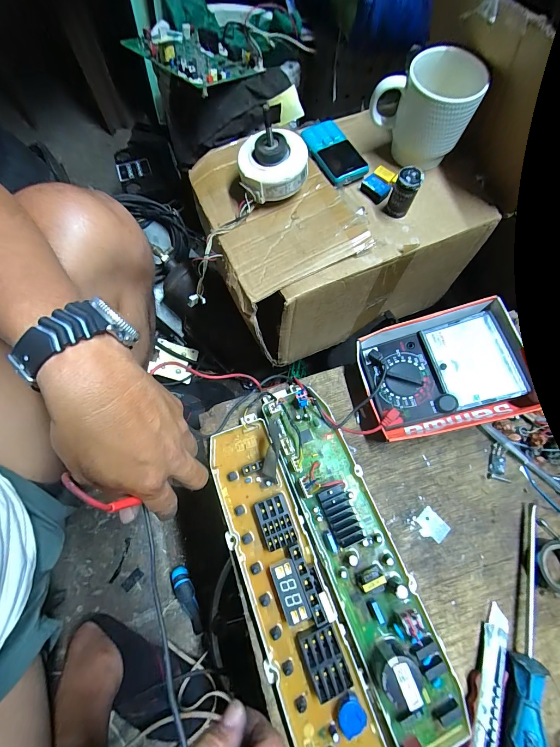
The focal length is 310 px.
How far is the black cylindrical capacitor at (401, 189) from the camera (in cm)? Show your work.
Edge pixels: (415, 167), (393, 218)
Physical span ≈ 7.1 cm
Span in the image = √((415 - 393)² + (218 - 167)²) = 56 px
Distance = focal length · physical span / span in the image = 310 · 7.1 / 56 = 39.3 cm
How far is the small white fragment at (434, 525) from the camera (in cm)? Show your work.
Edge pixels: (419, 514), (444, 539)
Physical span ≈ 3.9 cm
Span in the image = √((444 - 419)² + (539 - 514)²) = 35 px
Distance = focal length · physical span / span in the image = 310 · 3.9 / 35 = 34.5 cm
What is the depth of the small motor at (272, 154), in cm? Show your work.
Edge pixels: (266, 104), (266, 204)
Physical span ≈ 12.8 cm
Span in the image = 204 - 104 = 100 px
Distance = focal length · physical span / span in the image = 310 · 12.8 / 100 = 39.7 cm
